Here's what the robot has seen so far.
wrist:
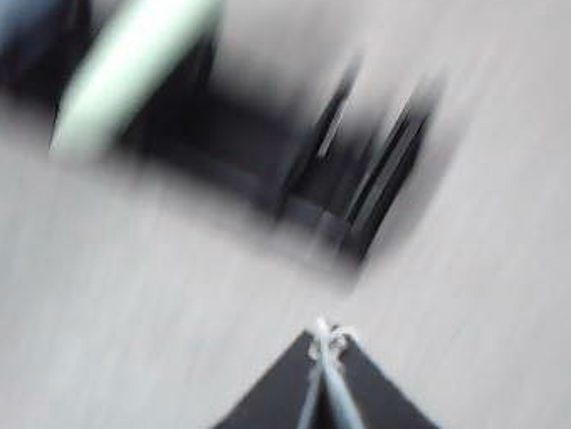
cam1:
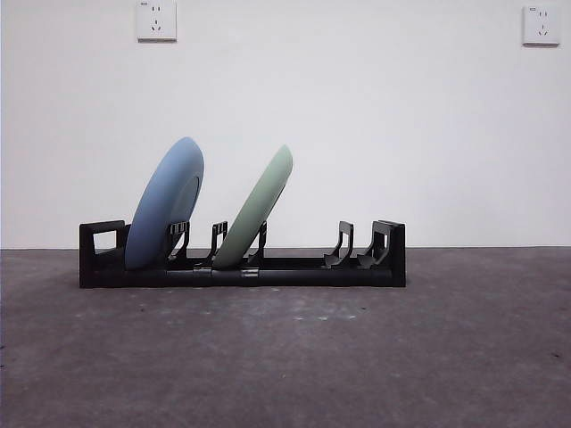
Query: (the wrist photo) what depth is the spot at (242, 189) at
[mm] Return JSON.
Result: {"estimate_mm": 563}
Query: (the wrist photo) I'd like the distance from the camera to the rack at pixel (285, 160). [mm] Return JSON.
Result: {"estimate_mm": 568}
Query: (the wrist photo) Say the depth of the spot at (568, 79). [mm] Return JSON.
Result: {"estimate_mm": 646}
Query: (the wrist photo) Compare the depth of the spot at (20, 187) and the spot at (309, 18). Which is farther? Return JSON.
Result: {"estimate": "spot at (309, 18)"}
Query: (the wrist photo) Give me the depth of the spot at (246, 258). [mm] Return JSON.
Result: {"estimate_mm": 539}
